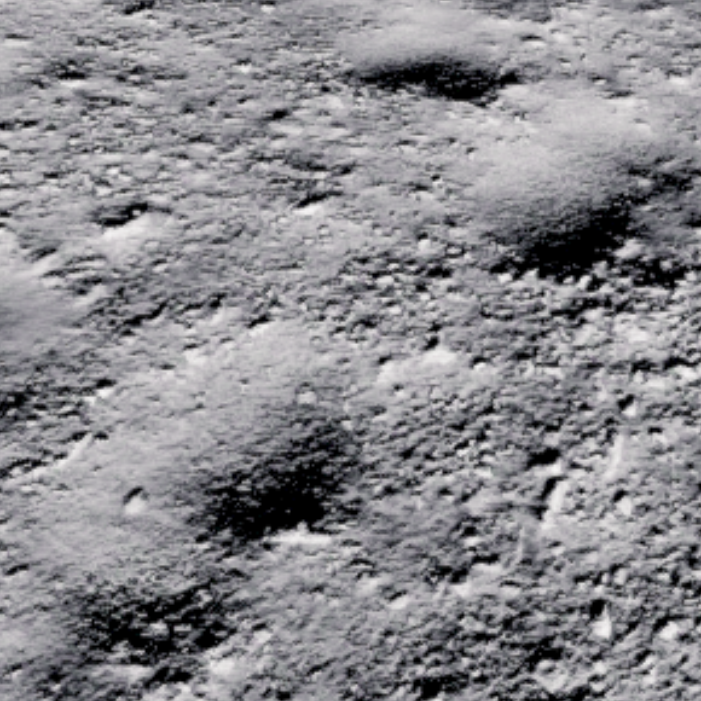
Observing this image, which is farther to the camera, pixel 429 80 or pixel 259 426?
pixel 429 80

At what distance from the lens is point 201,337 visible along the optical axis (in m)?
2.20

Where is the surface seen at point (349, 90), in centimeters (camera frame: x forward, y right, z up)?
(308, 1, 102)

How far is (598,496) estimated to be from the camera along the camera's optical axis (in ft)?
6.20

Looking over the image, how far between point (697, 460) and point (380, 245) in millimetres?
1159

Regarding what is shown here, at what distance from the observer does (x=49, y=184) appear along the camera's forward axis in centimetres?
260

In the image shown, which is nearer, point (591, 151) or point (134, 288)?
point (134, 288)

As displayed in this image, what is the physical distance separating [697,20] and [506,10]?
3.26 feet

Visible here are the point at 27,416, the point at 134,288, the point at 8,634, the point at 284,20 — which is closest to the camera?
the point at 8,634

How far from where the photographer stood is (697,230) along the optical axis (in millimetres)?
2609

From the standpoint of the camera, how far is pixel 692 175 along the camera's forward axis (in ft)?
9.29

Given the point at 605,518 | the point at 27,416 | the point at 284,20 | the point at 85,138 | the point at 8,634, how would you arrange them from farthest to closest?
the point at 284,20
the point at 85,138
the point at 27,416
the point at 605,518
the point at 8,634

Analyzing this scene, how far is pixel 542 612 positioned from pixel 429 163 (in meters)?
1.69

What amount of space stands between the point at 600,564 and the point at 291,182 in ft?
5.29

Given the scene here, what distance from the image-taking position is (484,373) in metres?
2.16

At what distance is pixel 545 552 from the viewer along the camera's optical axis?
179cm

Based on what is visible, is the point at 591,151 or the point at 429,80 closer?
the point at 591,151

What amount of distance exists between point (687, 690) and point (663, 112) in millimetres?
2395

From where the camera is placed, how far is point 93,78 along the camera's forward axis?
119 inches

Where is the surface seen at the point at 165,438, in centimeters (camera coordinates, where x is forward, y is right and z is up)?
(198, -45, -22)

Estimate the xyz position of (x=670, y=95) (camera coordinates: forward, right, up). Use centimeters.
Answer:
(322, 139, 110)

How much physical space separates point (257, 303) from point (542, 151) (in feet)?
4.32

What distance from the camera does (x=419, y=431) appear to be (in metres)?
2.02
